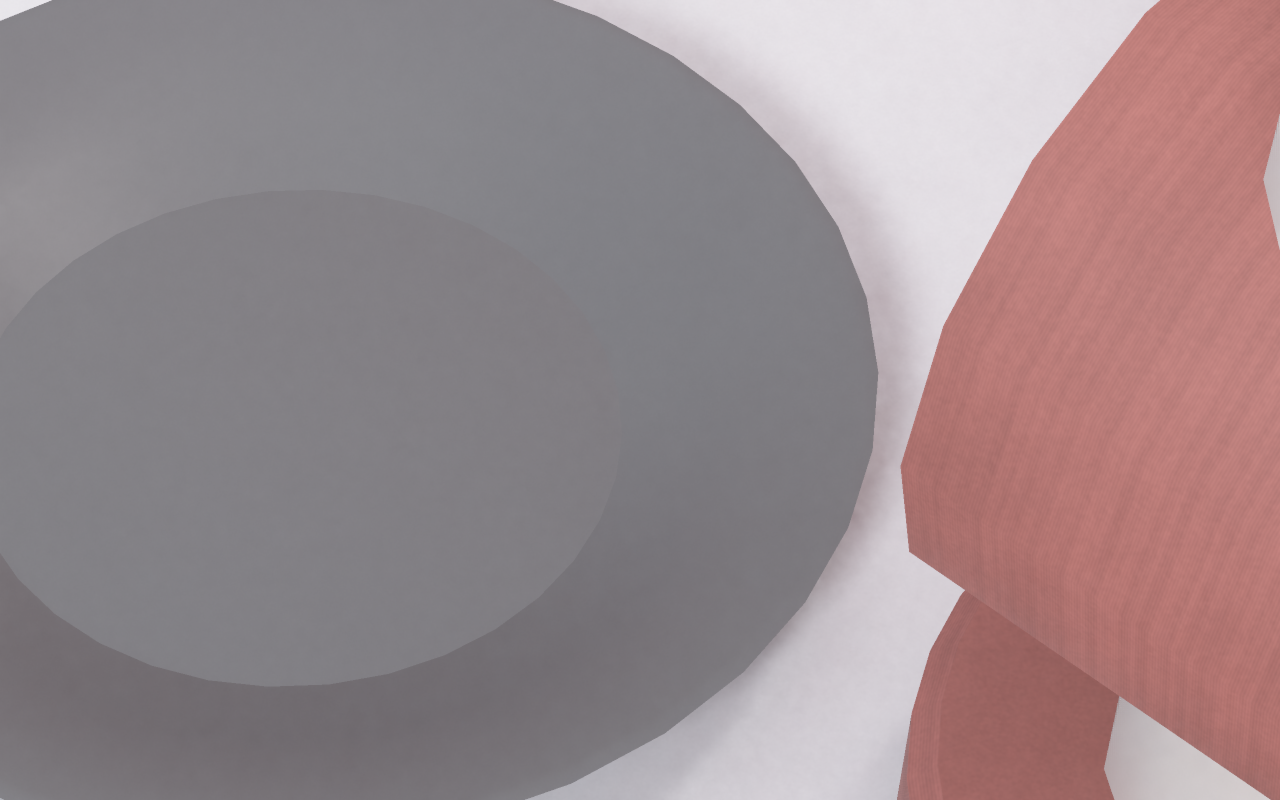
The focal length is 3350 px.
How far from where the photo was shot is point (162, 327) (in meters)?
0.562

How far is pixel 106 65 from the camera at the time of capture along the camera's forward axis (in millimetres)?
585

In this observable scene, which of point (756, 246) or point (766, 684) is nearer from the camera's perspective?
point (766, 684)

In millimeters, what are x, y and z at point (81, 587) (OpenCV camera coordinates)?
(-88, 29, 526)

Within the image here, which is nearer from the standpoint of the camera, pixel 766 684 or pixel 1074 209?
pixel 1074 209

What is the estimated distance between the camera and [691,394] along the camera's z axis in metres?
0.550

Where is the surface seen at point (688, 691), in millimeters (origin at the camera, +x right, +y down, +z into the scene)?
(7, 43, 495)

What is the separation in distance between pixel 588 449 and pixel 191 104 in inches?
3.94

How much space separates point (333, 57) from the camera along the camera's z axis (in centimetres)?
59.2

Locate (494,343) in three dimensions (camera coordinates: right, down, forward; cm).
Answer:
(-2.4, -0.9, 56.2)

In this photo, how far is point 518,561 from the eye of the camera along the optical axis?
0.532 metres

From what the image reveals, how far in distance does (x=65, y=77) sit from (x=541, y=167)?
84 mm

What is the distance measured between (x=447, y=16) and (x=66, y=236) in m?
0.078

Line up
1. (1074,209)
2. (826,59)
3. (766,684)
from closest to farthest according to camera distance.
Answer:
(1074,209)
(766,684)
(826,59)

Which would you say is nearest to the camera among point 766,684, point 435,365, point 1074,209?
point 1074,209

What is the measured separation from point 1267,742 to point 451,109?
0.235 meters

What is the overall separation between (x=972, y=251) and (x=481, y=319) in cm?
8.8

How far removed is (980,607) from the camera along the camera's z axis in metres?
0.491

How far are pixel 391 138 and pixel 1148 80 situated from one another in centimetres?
21.8

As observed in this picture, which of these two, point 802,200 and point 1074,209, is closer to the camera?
point 1074,209

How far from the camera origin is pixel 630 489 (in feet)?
1.775

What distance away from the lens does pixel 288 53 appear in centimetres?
59.1

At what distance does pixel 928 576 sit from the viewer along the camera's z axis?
21.21 inches
